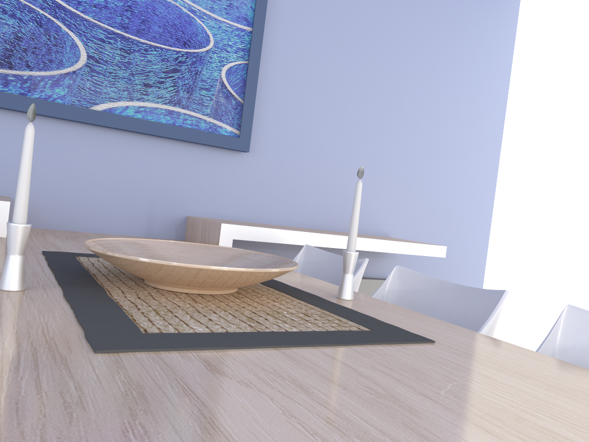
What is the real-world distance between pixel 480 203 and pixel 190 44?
220cm

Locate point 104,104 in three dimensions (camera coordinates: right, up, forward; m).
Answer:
(-0.82, 0.51, 2.22)

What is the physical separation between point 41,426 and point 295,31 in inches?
101

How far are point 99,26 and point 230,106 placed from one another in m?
0.67

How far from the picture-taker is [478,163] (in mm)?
3471

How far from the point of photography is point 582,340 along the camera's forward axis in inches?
44.6

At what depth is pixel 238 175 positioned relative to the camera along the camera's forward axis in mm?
2620

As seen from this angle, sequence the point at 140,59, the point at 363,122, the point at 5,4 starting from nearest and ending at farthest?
the point at 5,4
the point at 140,59
the point at 363,122

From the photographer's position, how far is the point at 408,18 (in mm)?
3078

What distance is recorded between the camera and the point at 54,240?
181 cm

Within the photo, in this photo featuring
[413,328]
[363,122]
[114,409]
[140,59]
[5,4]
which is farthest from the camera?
[363,122]

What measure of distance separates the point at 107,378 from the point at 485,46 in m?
3.48

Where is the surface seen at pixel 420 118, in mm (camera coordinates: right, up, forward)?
(789, 638, 3188)

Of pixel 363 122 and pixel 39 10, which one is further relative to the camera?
pixel 363 122

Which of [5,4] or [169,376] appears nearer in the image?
[169,376]

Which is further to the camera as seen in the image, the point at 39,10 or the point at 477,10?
the point at 477,10

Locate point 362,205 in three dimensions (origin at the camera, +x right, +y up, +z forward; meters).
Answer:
(0.40, 0.09, 3.02)

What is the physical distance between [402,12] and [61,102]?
2016 millimetres

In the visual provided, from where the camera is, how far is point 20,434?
1.36 feet

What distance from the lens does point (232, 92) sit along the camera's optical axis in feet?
8.19

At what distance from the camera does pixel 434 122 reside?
3.25m

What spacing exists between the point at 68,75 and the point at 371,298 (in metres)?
1.60

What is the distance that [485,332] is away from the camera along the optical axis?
1.27 meters
